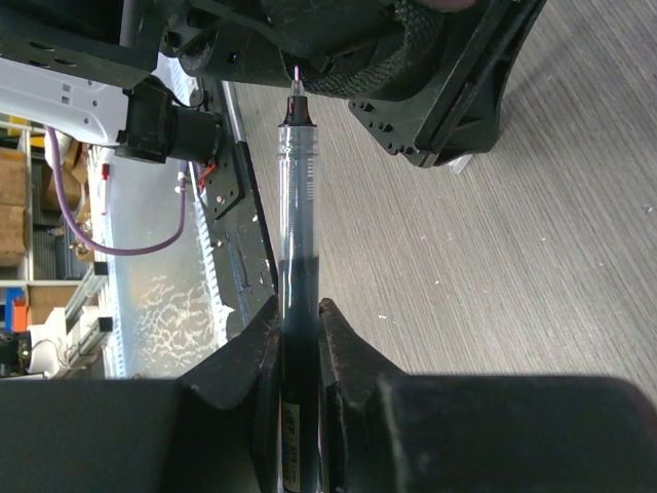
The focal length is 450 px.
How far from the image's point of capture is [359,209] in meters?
0.379

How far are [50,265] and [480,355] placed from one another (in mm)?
4244

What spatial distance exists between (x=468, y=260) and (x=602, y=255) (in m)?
0.079

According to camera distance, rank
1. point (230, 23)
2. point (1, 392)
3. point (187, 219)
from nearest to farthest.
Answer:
point (1, 392) < point (230, 23) < point (187, 219)

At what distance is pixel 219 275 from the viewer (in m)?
0.539

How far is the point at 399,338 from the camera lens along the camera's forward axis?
0.341 meters

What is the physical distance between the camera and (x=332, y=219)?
0.403 m

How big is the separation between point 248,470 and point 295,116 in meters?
0.073

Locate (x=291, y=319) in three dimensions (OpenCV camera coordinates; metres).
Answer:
(-0.009, 0.017, 0.105)

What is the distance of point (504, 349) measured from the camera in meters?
0.282

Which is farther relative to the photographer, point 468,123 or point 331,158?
point 331,158

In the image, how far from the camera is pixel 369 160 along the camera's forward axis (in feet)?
1.228

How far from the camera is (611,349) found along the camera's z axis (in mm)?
240

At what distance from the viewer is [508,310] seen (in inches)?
11.07

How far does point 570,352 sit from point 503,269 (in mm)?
61

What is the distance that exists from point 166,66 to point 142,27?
64.0cm

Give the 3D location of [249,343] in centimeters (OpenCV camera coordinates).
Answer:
(-1.8, 2.2, 10.1)

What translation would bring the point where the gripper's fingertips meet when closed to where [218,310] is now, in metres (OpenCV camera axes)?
(-0.125, 0.059, 0.389)

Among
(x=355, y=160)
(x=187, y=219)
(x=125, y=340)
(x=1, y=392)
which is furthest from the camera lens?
(x=125, y=340)

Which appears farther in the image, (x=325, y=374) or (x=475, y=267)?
(x=475, y=267)

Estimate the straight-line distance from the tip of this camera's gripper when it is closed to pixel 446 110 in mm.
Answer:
123

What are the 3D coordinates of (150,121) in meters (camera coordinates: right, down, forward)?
(-0.190, -0.133, 0.465)

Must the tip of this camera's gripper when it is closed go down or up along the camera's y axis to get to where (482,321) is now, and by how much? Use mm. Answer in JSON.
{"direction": "down", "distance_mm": 29}

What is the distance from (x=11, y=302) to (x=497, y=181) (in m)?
3.962

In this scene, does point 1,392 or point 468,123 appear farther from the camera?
point 468,123

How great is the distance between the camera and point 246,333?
10.7 centimetres

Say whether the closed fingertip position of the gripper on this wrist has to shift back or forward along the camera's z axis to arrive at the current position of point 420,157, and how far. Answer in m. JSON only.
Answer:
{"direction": "forward", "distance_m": 0.077}
